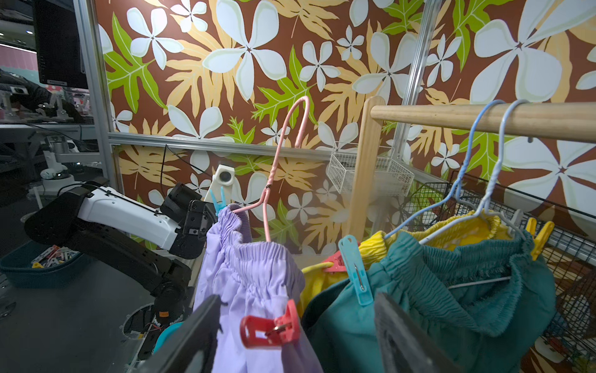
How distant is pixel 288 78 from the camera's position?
705 millimetres

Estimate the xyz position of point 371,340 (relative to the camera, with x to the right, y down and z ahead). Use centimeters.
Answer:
(6.1, 11.7, 17.0)

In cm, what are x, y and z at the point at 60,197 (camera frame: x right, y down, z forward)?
(-43.6, 2.0, 38.4)

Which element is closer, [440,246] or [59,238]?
[440,246]

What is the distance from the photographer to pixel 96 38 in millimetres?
573

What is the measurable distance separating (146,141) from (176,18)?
350mm

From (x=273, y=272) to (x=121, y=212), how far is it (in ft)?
1.40

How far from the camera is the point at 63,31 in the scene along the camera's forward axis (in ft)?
2.05

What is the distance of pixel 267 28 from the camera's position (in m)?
0.65

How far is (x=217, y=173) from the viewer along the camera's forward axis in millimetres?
399

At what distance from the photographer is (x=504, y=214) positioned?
1.512ft

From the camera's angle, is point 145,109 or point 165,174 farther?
point 165,174

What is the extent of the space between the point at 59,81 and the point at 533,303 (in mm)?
1200

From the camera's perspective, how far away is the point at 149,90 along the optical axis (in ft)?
2.10

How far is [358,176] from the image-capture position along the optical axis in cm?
52.3

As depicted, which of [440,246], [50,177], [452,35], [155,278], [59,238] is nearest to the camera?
[440,246]

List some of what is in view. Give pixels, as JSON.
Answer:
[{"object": "red clothespin", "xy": [271, 328]}]

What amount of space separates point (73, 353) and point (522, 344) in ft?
2.77
